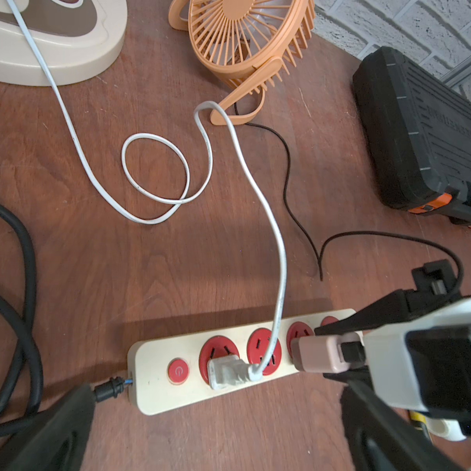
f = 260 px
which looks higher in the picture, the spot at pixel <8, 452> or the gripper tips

The gripper tips are higher in the picture.

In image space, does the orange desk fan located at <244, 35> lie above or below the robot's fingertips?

In the picture, the orange desk fan located at <244, 35> is above the robot's fingertips.

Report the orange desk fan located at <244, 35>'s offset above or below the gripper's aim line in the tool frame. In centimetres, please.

Shift 14.1 centimetres up.

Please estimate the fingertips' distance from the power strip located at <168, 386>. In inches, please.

Distance is 4.2 inches.

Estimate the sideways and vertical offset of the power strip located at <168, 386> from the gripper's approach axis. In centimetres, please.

Shift 3.6 centimetres left and 8.0 centimetres down.

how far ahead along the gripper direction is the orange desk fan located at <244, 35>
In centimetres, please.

About 25.9 centimetres, forward only.

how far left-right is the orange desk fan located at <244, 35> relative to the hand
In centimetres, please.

Something like 2.5 centimetres right.

